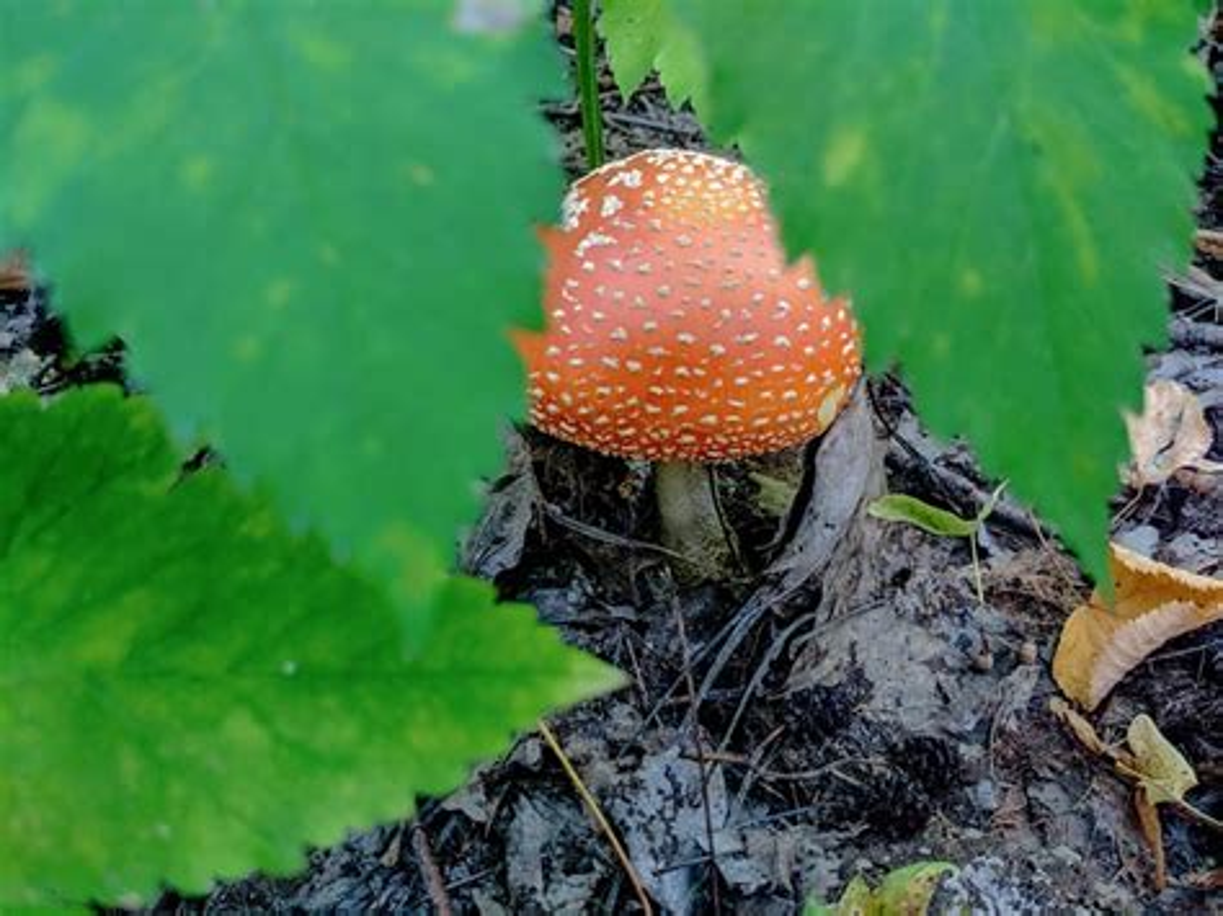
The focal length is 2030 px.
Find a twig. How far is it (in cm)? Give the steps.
Location: (605, 535)
Endpoints: (545, 514), (682, 558)
Apparent size = sqrt((682 - 545)^2 + (558 - 514)^2) = 144 px
Physical size ≈ 4.1 cm
Depth = focal length * physical size / apparent size = 2030 * 4.1 / 144 = 57.8 cm
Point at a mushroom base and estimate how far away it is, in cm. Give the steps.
Location: (692, 522)
Endpoints: (674, 463), (713, 579)
Apparent size = sqrt((713 - 674)^2 + (579 - 463)^2) = 122 px
Physical size ≈ 3.5 cm
Depth = focal length * physical size / apparent size = 2030 * 3.5 / 122 = 58.2 cm
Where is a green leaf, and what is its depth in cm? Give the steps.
Location: (922, 514)
Endpoints: (870, 504), (976, 530)
Apparent size = sqrt((976 - 870)^2 + (530 - 504)^2) = 109 px
Physical size ≈ 3.0 cm
Depth = focal length * physical size / apparent size = 2030 * 3.0 / 109 = 55.9 cm
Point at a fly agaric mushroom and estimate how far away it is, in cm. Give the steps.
Location: (682, 331)
Endpoints: (636, 156), (723, 558)
Apparent size = sqrt((723 - 636)^2 + (558 - 156)^2) = 411 px
Physical size ≈ 10.1 cm
Depth = focal length * physical size / apparent size = 2030 * 10.1 / 411 = 49.9 cm
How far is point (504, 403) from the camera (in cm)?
27.6
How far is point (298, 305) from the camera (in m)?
0.278
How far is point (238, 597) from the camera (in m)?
0.322
